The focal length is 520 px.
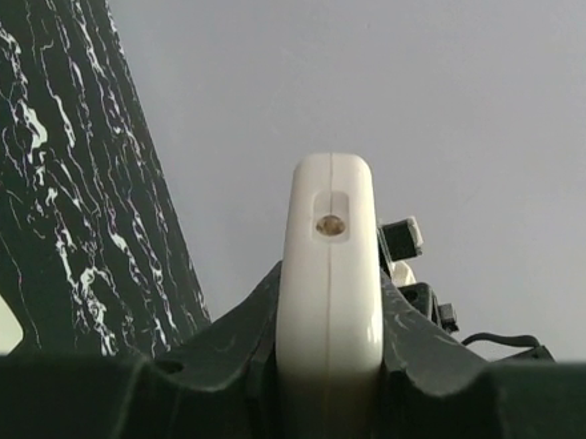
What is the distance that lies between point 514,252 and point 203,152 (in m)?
0.482

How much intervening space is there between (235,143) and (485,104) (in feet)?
1.213

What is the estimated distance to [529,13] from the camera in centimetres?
70.7

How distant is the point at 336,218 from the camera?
9.4 cm

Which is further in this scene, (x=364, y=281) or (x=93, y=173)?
(x=93, y=173)

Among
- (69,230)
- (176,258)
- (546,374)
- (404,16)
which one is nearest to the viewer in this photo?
(546,374)

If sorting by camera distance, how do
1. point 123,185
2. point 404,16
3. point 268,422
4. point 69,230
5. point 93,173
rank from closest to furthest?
point 268,422
point 69,230
point 93,173
point 123,185
point 404,16

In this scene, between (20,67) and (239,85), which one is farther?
(239,85)

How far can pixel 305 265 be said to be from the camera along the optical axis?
8.6 centimetres

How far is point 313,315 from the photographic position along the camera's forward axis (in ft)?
0.261

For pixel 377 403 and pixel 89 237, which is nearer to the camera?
pixel 377 403

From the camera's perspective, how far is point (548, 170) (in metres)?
0.721

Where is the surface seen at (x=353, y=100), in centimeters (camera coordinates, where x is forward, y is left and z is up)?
(75.1, -8.9, 17.4)

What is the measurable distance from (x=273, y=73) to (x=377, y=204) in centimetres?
24.5

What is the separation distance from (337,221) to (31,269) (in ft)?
1.228

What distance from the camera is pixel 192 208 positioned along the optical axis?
0.770 meters

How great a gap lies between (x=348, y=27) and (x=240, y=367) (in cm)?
73.9

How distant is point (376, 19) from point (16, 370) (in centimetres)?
77.7

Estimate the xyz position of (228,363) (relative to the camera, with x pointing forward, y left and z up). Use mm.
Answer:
(79, 9, -21)

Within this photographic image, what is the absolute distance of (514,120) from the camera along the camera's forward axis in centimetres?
72.2

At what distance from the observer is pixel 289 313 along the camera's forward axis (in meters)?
0.081

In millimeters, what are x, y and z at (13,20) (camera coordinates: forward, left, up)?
(483, 252, 181)

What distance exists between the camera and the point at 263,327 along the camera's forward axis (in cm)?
9.6
